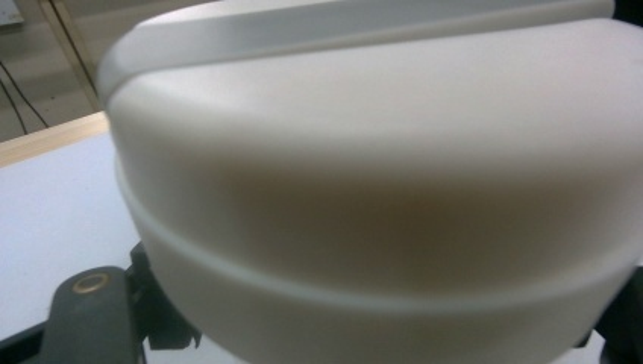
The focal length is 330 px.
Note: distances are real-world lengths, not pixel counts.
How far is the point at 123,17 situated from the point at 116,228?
1304 millimetres

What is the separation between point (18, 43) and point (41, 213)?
117.7 centimetres

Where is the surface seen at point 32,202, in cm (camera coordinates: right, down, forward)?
(-19.0, 1.3, 21.4)

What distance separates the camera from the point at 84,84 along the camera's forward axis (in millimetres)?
1174

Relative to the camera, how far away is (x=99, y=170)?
0.240 m

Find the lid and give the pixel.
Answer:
[379,188]

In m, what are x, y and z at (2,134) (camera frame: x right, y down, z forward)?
(-1.026, -0.155, 1.051)

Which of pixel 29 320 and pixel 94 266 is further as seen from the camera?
pixel 94 266

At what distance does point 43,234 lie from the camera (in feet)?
0.632

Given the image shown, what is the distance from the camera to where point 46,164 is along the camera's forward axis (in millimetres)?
247

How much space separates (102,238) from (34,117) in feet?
4.133

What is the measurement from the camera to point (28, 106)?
107.3cm

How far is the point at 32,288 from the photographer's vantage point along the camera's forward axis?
0.164 meters

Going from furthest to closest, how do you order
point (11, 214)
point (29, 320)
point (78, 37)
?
point (78, 37), point (11, 214), point (29, 320)

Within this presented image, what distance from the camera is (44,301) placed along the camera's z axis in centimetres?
15.9

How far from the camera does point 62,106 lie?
1.152m

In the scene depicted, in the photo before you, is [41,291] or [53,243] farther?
[53,243]
